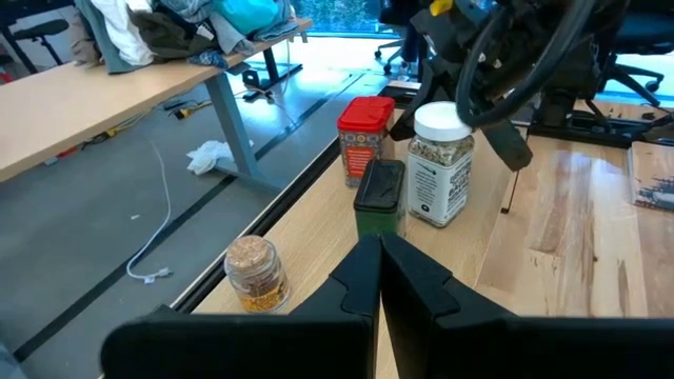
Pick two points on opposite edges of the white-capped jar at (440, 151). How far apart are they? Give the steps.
Physical size ≈ 12.0 cm
Opposite edges: (432, 225), (446, 101)
Size in pixels = √((446 - 432)² + (225 - 101)²) = 125 px
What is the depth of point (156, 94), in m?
1.018
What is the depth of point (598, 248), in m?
0.466
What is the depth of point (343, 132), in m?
0.339
